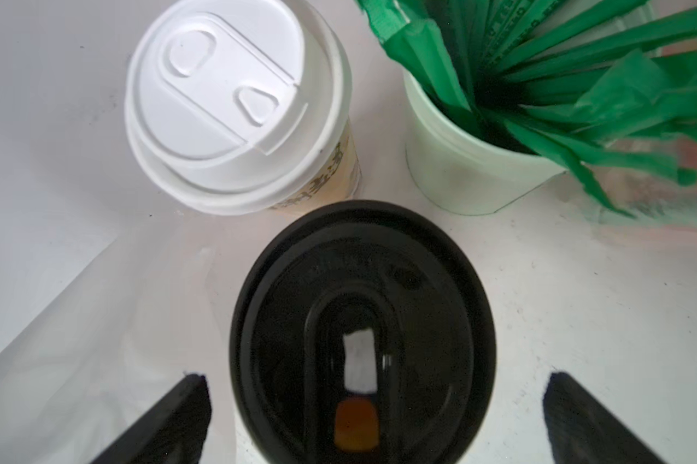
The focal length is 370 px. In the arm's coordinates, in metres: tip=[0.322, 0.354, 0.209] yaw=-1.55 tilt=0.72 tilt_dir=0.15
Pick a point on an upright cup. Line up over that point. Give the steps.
Upright cup: at (361, 302)
Where the gripper would land: (384, 378)
Gap right in the picture ≈ -0.008 m
Gap up in the picture ≈ 0.020 m
Picture right, in the arm's axes = (cos(yaw), sin(yaw)) = (cos(-1.55), sin(-1.55)) = (0.021, -1.000)
Picture up, in the arm's axes = (-sin(yaw), cos(yaw)) = (1.000, 0.021)
Move = gap right * picture right + gap up * picture up = -0.008 * (0.021, -1.000) + 0.020 * (1.000, 0.021) = (0.020, 0.008) m
Goal = tip + move = (0.322, 0.354) + (0.020, 0.008) = (0.342, 0.362) m
Length of the move = sqrt(0.020^2 + 0.008^2) = 0.022 m
Already lined up (within 0.02 m)? 0.022 >= 0.02, so no
